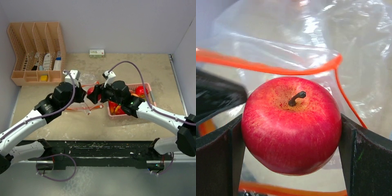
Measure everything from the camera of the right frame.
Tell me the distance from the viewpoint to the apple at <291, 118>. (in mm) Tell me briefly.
104 mm.
